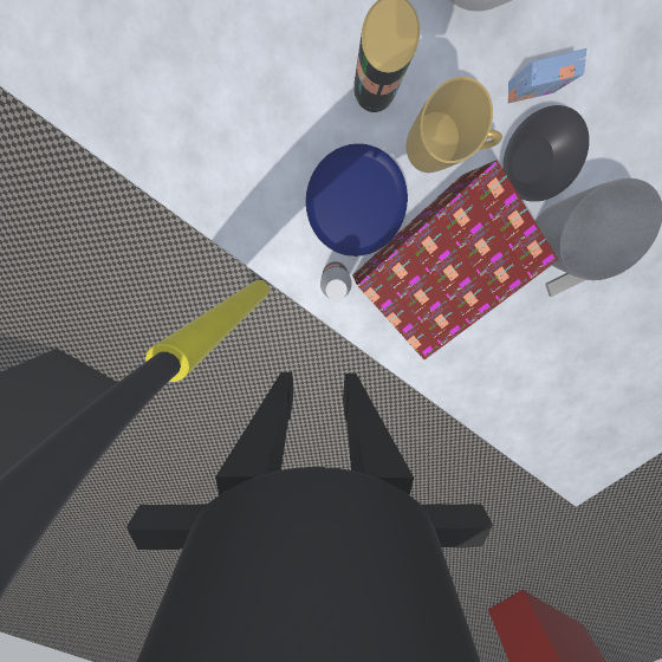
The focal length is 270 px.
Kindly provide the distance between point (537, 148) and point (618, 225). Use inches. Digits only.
7.2
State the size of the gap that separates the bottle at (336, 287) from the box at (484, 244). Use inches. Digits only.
0.3
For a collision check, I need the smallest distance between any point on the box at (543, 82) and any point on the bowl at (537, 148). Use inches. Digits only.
0.9
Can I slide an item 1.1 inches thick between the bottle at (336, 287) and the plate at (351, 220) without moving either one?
No.
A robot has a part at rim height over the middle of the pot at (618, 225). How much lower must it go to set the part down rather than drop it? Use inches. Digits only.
3.7
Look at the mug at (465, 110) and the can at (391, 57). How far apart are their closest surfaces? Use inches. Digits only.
1.7
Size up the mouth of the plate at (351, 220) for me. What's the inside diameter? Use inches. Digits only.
6.8
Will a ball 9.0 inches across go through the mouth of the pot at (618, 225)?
No.
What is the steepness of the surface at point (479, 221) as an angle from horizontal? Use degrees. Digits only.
0
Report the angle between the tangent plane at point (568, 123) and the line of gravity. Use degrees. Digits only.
42
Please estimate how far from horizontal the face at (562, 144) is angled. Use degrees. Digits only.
40
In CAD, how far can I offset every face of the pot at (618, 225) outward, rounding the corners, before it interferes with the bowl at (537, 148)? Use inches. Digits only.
0.5
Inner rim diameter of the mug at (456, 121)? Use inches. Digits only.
3.5
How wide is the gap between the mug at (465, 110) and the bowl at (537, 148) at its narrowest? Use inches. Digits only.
1.0
